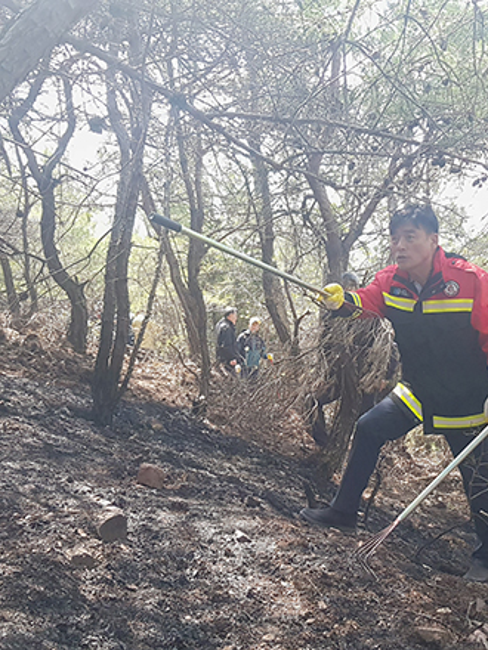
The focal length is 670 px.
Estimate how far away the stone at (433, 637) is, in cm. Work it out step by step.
Edges: (413, 632), (453, 640)
Actual size ≈ 13.8 cm
Size in the image = √((453 − 413)² + (640 − 632)²) = 41 px
Depth = focal length × actual size / size in the image = 670 × 13.8 / 41 = 225.5 cm
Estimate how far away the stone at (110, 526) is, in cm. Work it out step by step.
Edges: (112, 506), (112, 542)
Actual size ≈ 15.4 cm
Size in the image = 542 − 506 = 36 px
Depth = focal length × actual size / size in the image = 670 × 15.4 / 36 = 286.6 cm
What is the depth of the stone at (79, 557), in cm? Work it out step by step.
Edges: (66, 557), (95, 557)
Actual size ≈ 11.4 cm
Size in the image = 95 − 66 = 29 px
Depth = focal length × actual size / size in the image = 670 × 11.4 / 29 = 263.4 cm
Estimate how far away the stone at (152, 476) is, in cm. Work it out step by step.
Edges: (136, 476), (165, 476)
Actual size ≈ 16.1 cm
Size in the image = 165 − 136 = 29 px
Depth = focal length × actual size / size in the image = 670 × 16.1 / 29 = 372.0 cm
